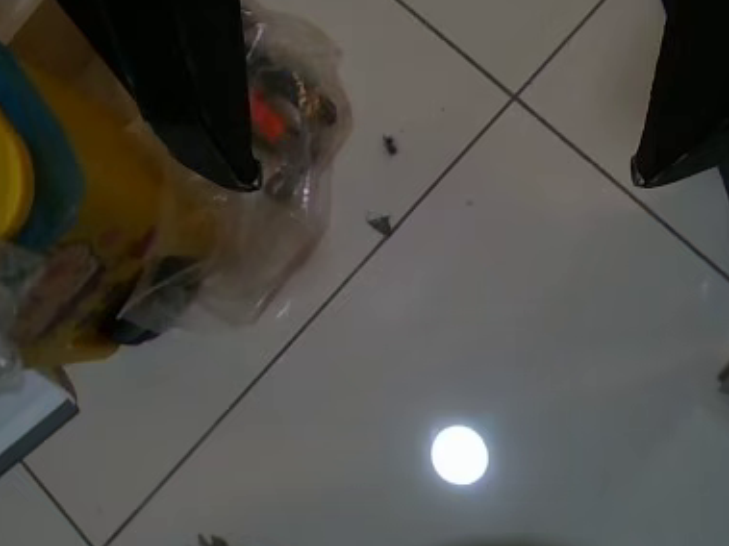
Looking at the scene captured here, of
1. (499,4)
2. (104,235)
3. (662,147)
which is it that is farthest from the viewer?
(499,4)

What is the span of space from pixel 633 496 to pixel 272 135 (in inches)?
17.68

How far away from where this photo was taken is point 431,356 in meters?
0.698

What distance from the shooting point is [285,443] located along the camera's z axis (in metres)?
0.729

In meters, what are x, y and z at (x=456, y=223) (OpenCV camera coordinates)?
(0.085, -0.045, 0.694)

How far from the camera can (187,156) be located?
0.102 meters

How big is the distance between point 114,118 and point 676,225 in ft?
1.566

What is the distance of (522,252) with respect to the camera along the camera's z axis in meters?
0.680

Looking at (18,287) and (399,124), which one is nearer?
(18,287)

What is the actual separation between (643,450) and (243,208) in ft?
1.326

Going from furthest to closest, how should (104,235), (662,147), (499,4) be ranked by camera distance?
(499,4)
(104,235)
(662,147)

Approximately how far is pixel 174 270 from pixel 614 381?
0.391m

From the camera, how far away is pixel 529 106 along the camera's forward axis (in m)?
0.679

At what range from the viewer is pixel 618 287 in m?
0.660

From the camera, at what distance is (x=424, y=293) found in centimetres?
70.0

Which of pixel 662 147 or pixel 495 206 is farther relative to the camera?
pixel 495 206

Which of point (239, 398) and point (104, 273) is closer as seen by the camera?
point (104, 273)

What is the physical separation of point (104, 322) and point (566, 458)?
1.373 ft

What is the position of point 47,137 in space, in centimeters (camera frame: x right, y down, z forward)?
(-18.8, -8.0, 45.2)

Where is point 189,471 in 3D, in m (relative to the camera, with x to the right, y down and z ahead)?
(-0.172, 0.196, 0.751)

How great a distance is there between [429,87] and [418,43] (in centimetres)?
4.3

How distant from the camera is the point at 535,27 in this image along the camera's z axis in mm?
679

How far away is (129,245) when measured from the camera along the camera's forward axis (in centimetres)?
59.6
